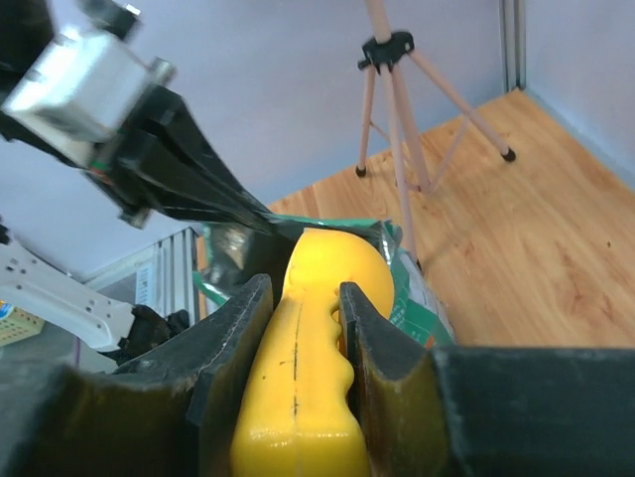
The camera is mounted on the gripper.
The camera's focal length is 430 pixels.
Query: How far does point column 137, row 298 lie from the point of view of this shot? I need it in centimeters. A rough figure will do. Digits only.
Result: 85
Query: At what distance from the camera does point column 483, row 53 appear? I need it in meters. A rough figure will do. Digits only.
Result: 0.78
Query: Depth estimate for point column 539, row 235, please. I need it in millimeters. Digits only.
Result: 614
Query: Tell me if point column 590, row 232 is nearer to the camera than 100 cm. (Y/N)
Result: Y
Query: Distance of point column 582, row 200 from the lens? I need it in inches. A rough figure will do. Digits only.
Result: 24
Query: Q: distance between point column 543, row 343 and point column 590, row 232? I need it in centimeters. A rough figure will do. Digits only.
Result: 18
